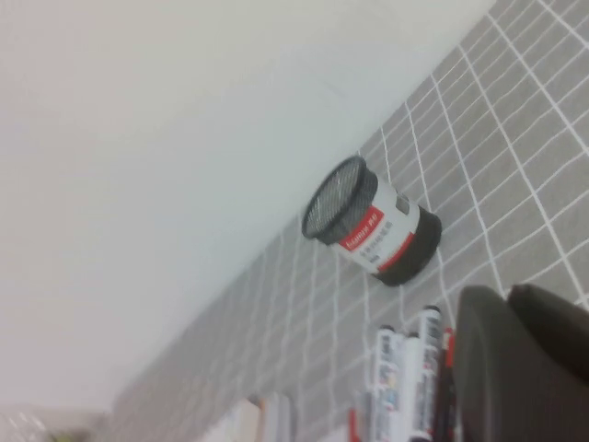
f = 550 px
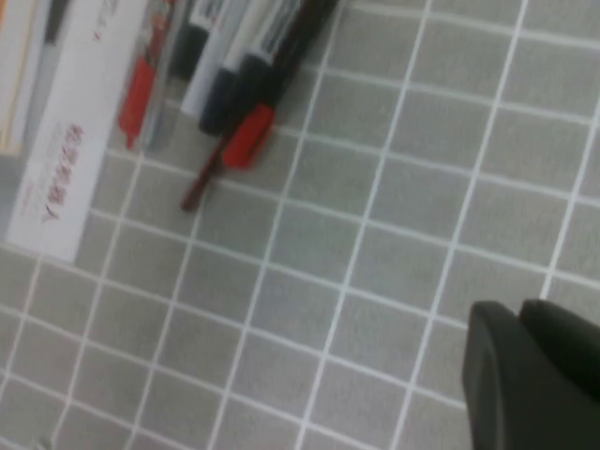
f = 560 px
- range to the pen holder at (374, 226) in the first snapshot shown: 482 mm
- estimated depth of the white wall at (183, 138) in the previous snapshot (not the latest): 837 mm
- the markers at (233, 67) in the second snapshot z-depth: 324 mm
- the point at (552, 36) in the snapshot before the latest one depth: 521 mm
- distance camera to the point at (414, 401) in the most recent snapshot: 297 mm
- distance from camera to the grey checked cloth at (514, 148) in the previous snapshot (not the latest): 480 mm
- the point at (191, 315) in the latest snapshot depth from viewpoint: 335 mm
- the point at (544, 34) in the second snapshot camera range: 291 mm
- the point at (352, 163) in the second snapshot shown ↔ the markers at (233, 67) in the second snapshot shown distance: 88 mm
